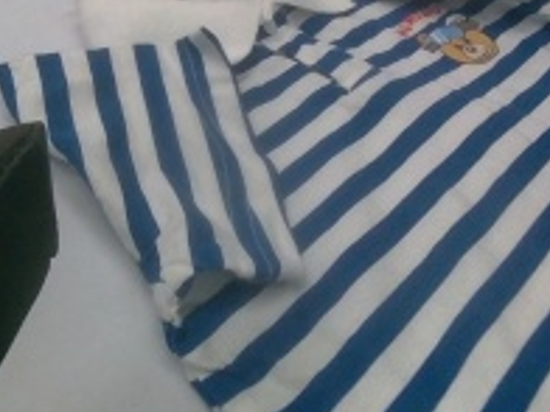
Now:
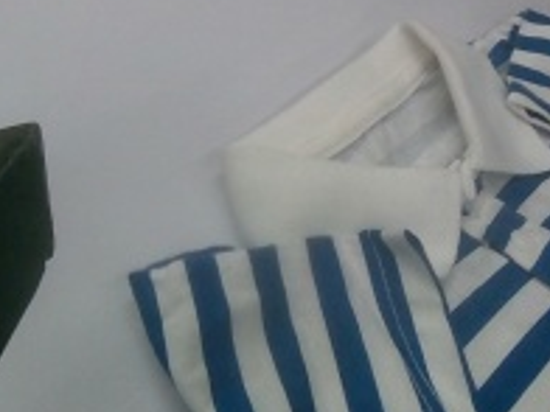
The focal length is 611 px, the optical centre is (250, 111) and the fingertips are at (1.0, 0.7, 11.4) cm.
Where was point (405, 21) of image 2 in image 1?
out of view
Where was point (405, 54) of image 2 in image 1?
out of view
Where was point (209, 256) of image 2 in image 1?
[55, 53]
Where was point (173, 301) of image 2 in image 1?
[24, 79]
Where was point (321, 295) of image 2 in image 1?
[141, 77]
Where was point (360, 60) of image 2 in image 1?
out of view
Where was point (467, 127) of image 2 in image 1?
out of view
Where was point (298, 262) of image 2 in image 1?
[126, 58]
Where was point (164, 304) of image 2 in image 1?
[18, 81]
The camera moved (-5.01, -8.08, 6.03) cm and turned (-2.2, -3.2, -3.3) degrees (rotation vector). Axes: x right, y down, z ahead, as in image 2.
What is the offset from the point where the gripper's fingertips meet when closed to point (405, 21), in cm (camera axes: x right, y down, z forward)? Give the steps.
Match in image 1: out of view, so can't triangulate
Depth ≈ 27.6 cm
Right of the camera = (x − centre x) × depth ÷ focal length = (405 − 250) × 27.6 ÷ 611 = 7.0 cm
Down from the camera = (y − centre y) × depth ÷ focal length = (21 − 111) × 27.6 ÷ 611 = -4.1 cm
From the fingertips = (right, down, depth) − fingertips = (7.0, -4.1, 27.6) − (1.0, 0.7, 11.4) = (6.0, -4.8, 16.2) cm
Between the fingers? no
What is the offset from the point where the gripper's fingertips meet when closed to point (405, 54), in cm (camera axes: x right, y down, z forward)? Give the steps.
Match in image 1: out of view, so can't triangulate
Depth ≈ 26.2 cm
Right of the camera = (x − centre x) × depth ÷ focal length = (405 − 250) × 26.2 ÷ 611 = 6.6 cm
Down from the camera = (y − centre y) × depth ÷ focal length = (54 − 111) × 26.2 ÷ 611 = -2.4 cm
From the fingertips = (right, down, depth) − fingertips = (6.6, -2.4, 26.2) − (1.0, 0.7, 11.4) = (5.6, -3.1, 14.8) cm
Between the fingers? no
